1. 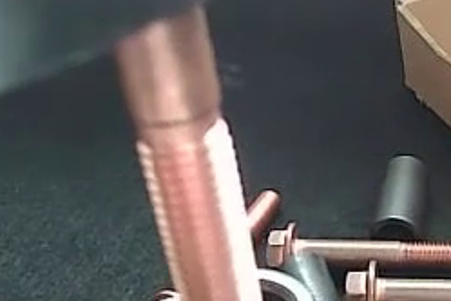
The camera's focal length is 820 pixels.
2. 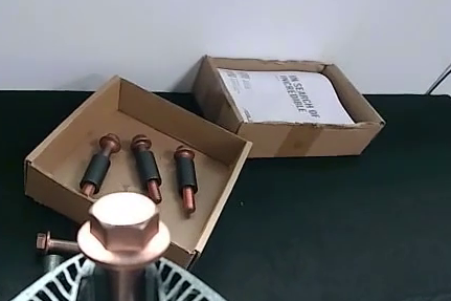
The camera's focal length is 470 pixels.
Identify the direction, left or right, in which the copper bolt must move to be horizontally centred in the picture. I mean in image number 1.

Left

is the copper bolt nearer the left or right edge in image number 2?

Left

